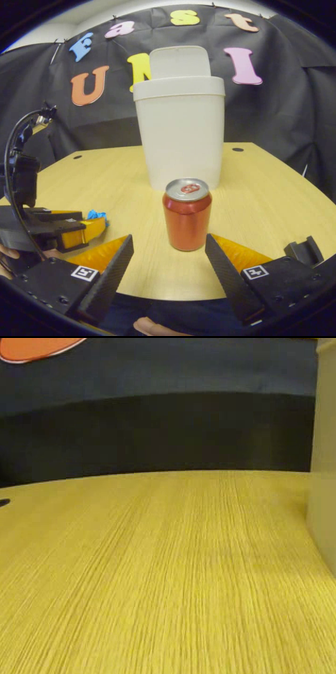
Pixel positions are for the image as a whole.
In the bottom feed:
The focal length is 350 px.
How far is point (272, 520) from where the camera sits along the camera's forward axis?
1.185 feet

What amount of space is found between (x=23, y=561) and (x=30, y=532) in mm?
80

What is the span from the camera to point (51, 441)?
2.176 ft

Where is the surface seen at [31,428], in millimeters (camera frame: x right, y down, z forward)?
(-294, -200, 660)

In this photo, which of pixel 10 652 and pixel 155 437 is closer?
pixel 10 652

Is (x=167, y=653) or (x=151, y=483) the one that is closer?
(x=167, y=653)

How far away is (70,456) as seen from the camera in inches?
26.22

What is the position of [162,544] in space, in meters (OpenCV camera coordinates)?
(-0.005, 0.040, 0.311)

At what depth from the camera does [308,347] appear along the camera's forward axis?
552 mm

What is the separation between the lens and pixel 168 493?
1.567 ft

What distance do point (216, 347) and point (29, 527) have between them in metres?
0.470

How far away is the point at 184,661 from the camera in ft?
0.532

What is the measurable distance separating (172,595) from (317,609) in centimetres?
10.0

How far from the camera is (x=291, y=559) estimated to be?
26.7 centimetres

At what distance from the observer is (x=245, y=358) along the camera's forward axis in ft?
1.883

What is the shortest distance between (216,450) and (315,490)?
1.070 ft

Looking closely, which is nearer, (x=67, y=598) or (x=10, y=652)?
(x=10, y=652)

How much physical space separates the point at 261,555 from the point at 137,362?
1.692 ft

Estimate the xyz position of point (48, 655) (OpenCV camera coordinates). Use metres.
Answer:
(-0.077, 0.091, 0.177)

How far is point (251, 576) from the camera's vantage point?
24.4cm

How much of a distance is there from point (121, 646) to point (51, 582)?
0.108m

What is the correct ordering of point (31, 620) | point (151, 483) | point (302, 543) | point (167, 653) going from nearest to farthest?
1. point (167, 653)
2. point (31, 620)
3. point (302, 543)
4. point (151, 483)

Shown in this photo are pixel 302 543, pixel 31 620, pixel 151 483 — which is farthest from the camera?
pixel 151 483
